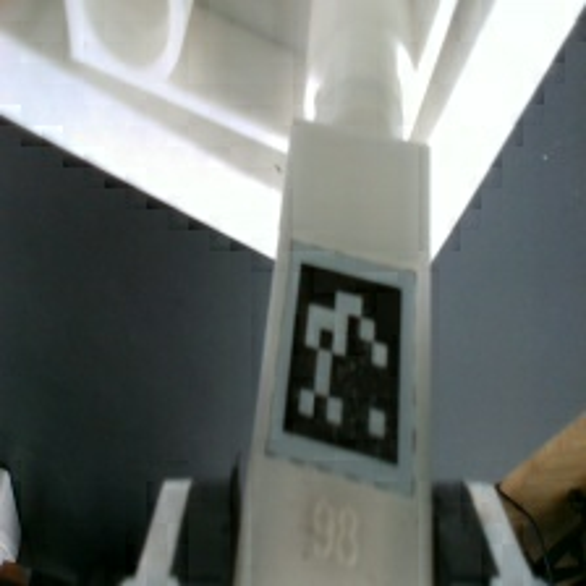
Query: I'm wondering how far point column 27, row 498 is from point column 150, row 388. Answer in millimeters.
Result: roughly 212 mm
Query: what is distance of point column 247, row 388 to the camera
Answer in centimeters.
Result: roughly 26.5 cm
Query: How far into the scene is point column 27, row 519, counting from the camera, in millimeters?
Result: roughly 427 mm
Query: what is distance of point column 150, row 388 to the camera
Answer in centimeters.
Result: roughly 27.8 cm
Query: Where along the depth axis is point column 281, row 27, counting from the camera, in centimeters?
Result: roughly 14.5 cm
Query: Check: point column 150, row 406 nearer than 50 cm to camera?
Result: yes
